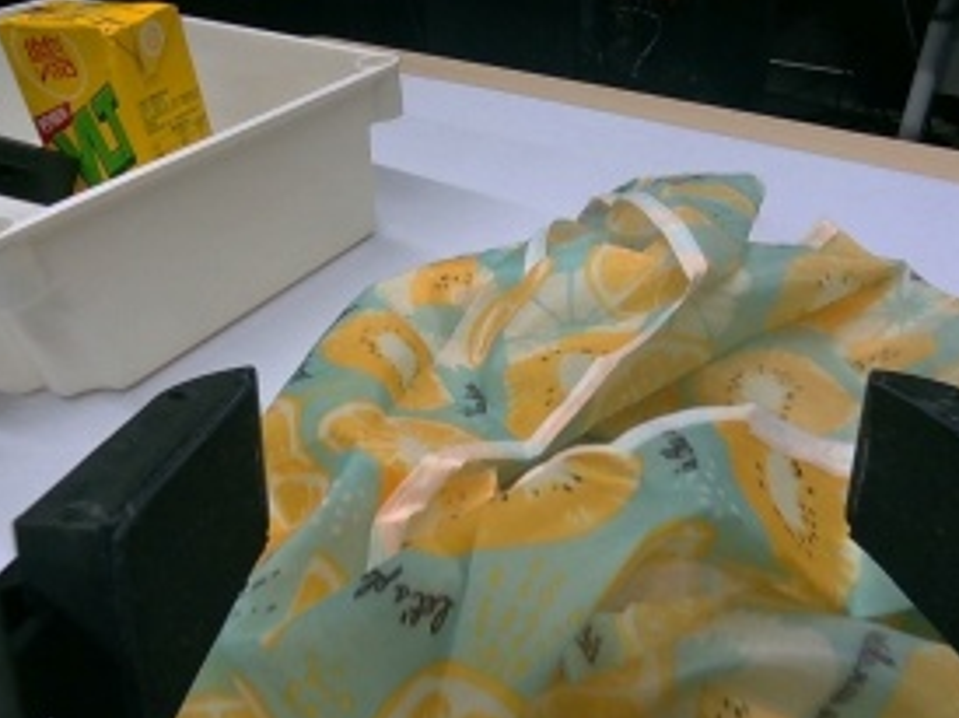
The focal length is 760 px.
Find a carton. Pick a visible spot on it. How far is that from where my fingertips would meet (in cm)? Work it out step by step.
Where the fingertips would meet: pixel (548, 404), depth ≈ 11.2 cm
Carton: pixel (96, 54), depth ≈ 29.9 cm
Ahead = object depth − fingertip depth = 29.9 − 11.2 = 18.7 cm
Right of the fingertips ≈ -16.4 cm
Down from the fingertips ≈ -12.7 cm
Total distance = √(ahead² + right² + down²) = √(18.7² + (-16.4)² + (-12.7)²) = 27.9 cm
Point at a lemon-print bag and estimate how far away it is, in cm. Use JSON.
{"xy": [568, 597], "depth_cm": 10.8}
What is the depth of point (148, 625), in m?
0.07
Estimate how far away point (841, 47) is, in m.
1.95
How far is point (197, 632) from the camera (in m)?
0.08
